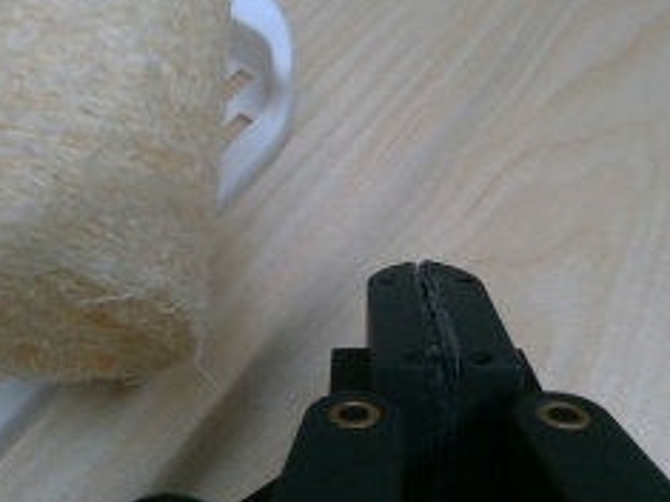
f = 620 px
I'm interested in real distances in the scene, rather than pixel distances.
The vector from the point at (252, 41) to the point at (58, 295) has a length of 84 millimeters.
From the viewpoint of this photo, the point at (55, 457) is 114 millimeters away.
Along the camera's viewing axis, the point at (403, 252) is 138 millimeters out.
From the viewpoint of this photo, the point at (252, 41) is 148 millimeters away.
